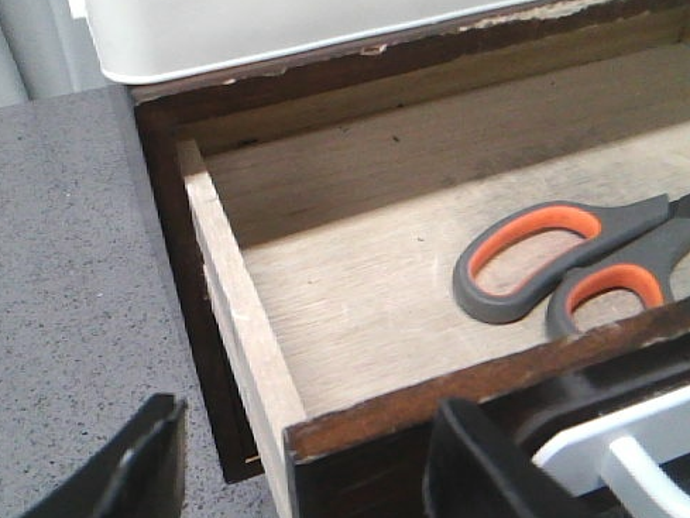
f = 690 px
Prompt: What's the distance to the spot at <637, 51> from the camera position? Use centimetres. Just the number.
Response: 41.0

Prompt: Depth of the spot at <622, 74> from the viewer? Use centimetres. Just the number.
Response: 39.3

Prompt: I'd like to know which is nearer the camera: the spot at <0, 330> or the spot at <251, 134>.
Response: spot at <251, 134>

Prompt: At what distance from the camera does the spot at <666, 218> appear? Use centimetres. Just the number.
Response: 29.3

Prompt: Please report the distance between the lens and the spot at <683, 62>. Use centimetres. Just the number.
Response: 39.9

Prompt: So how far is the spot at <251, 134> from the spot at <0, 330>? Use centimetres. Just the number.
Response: 22.2

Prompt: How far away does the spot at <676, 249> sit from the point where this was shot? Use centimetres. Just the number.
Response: 28.2

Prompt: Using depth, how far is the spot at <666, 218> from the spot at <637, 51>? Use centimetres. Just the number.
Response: 16.0

